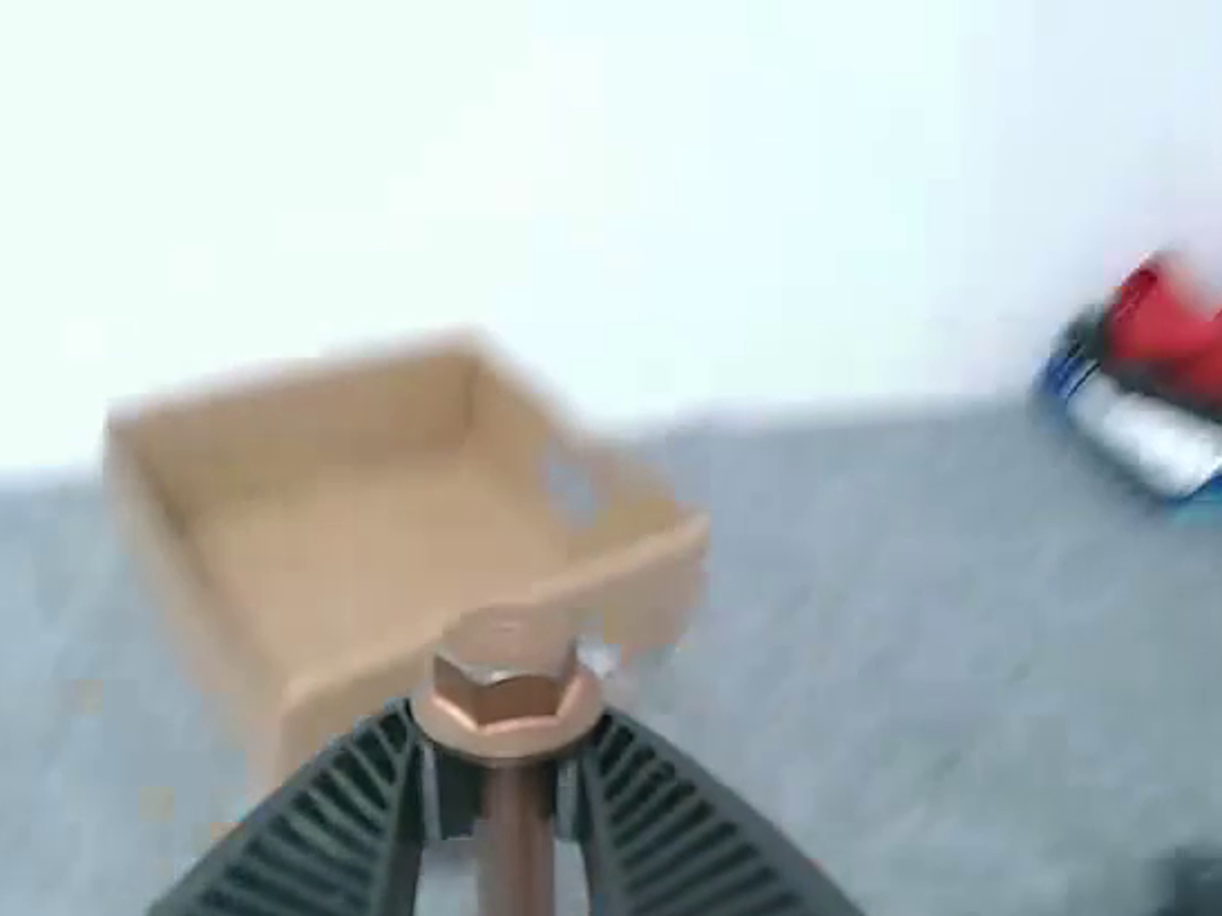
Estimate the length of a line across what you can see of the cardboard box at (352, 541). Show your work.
Real span: about 20.2 cm
Edges: (167, 607), (611, 450)
Apparent span = sqrt((611 - 167)^2 + (607 - 450)^2) = 471 px
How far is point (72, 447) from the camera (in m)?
0.502
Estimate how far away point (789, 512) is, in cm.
57.0
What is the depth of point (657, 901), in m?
0.089
